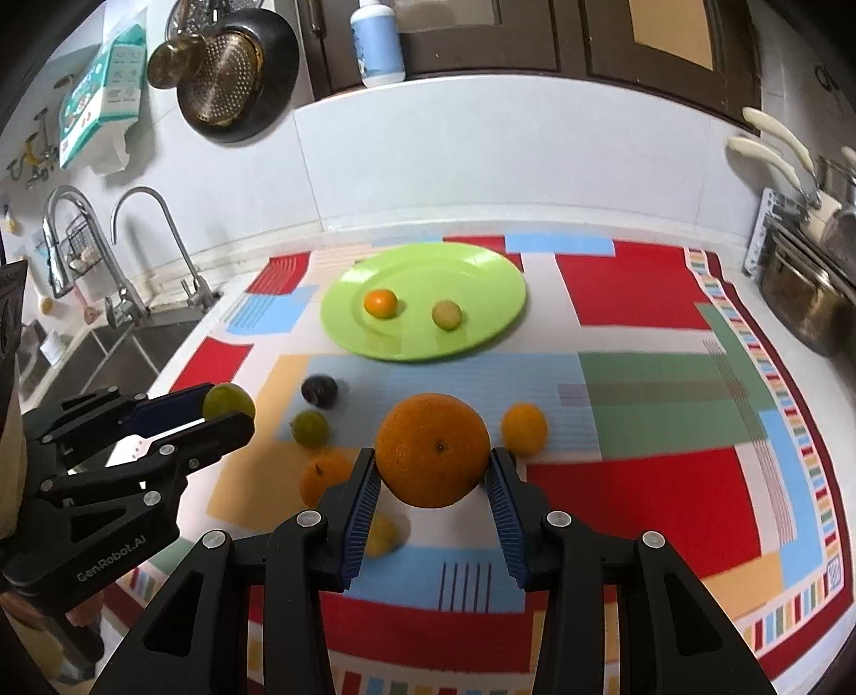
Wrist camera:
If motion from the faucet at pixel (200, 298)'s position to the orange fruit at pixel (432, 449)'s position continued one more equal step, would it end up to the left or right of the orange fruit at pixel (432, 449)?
right
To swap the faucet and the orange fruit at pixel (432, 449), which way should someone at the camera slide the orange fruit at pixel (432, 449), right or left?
left
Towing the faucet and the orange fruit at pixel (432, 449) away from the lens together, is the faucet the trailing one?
no
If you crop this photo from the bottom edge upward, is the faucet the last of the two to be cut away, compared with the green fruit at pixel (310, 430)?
yes
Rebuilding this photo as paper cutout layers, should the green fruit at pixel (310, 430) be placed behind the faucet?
no
